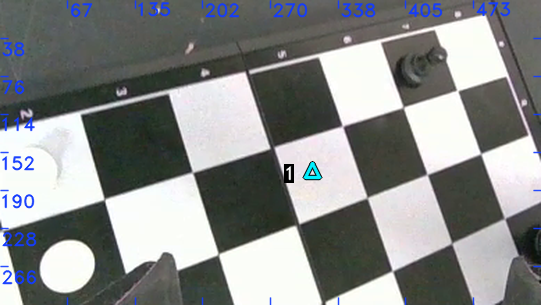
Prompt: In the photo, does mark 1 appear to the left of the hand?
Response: yes

